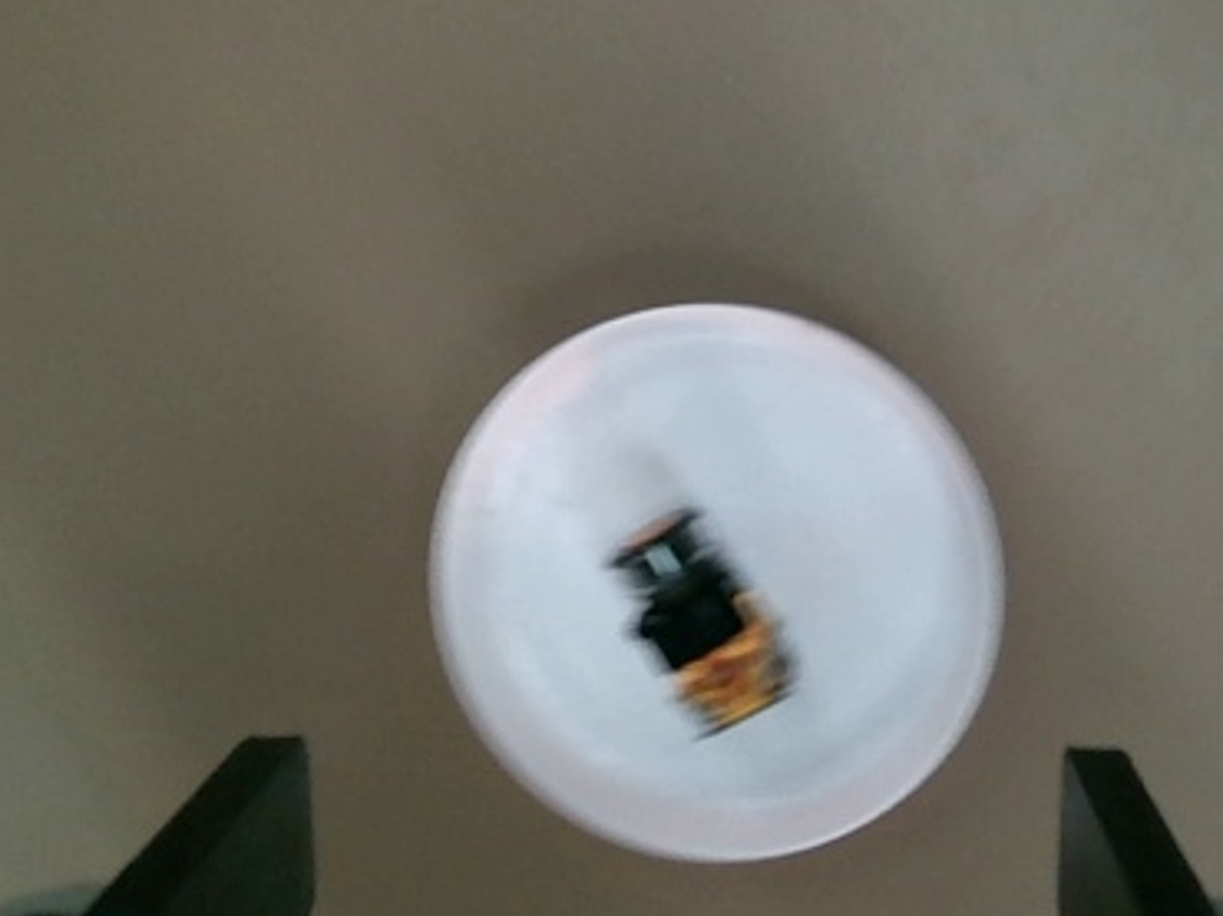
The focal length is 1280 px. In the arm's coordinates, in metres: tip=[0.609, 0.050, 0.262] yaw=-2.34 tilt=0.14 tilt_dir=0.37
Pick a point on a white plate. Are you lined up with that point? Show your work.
White plate: pixel (834, 487)
Where the gripper would land: (843, 448)
Gap right in the picture ~ -0.002 m
Gap up in the picture ~ -0.013 m
Picture right, in the arm's axes = (cos(yaw), sin(yaw)) = (cos(-2.34), sin(-2.34)) = (-0.696, -0.718)
Picture up, in the arm's axes = (-sin(yaw), cos(yaw)) = (0.718, -0.696)
Move = gap right * picture right + gap up * picture up = -0.002 * (-0.696, -0.718) + (-0.013) * (0.718, -0.696) = (-0.008, 0.010) m
Goal = tip + move = (0.609, 0.050) + (-0.008, 0.010) = (0.601, 0.060) m
Distance to move = sqrt((-0.008)**2 + 0.010**2) = 0.013 m
Lined up (within 0.02 m)? 0.013 < 0.02, so yes
